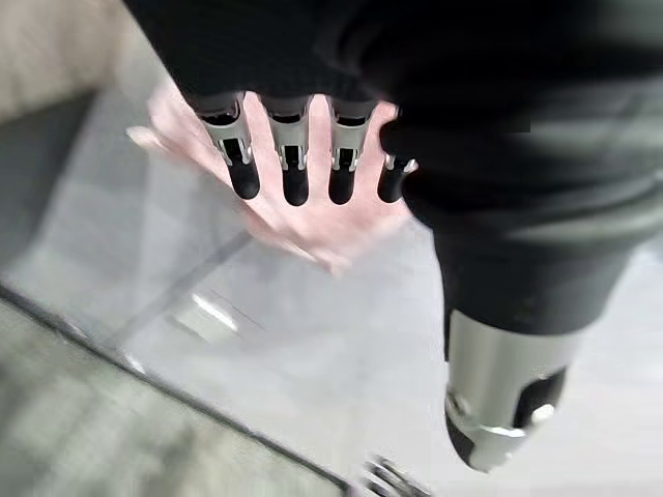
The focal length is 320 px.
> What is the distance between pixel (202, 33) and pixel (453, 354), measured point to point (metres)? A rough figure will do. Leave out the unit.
0.10
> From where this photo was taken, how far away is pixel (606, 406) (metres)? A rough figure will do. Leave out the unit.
0.59
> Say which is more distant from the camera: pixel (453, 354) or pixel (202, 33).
pixel (453, 354)
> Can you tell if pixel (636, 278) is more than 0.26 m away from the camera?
yes
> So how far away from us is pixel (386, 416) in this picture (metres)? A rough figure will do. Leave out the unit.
0.74
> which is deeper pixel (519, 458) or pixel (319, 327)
pixel (519, 458)
